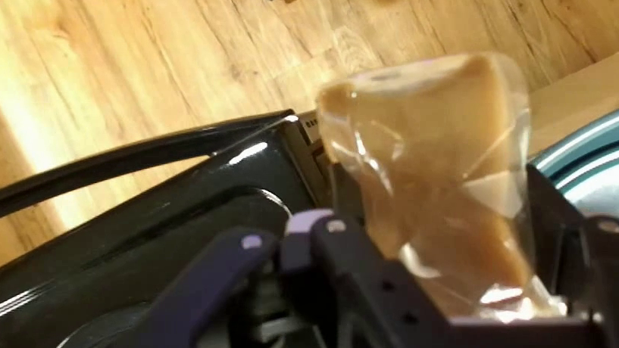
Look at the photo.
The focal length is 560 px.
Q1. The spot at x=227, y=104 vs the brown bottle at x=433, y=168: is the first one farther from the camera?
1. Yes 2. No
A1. 1. Yes

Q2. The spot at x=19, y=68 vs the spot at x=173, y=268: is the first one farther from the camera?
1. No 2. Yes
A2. 2. Yes

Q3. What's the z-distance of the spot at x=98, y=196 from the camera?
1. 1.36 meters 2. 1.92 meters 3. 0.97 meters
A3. 1. 1.36 meters

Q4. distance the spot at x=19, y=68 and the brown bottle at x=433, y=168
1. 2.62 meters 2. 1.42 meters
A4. 2. 1.42 meters

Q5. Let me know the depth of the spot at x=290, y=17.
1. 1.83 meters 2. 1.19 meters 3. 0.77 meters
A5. 2. 1.19 meters

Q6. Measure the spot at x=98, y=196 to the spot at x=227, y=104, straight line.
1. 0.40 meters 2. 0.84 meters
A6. 1. 0.40 meters

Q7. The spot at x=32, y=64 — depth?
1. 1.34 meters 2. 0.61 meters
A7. 1. 1.34 meters

